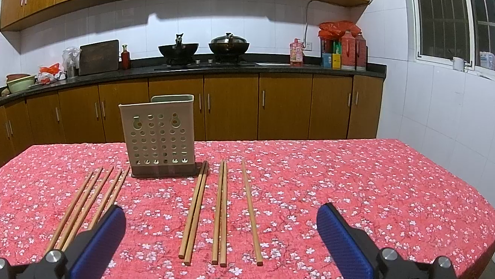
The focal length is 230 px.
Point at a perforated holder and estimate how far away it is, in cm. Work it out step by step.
Position in the image: (159, 127)
Edges: (125, 140), (194, 134)
Apparent size = sqrt((194 - 125)^2 + (140 - 134)^2) = 69 px
True size ≈ 12.9 cm
Distance from the camera = focal length * true size / apparent size = 230 * 12.9 / 69 = 43.0 cm
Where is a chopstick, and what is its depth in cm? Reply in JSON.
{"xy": [247, 185], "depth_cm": 40.1}
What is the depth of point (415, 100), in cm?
128.9
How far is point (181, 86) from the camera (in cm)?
151.7
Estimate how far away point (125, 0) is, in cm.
173.0
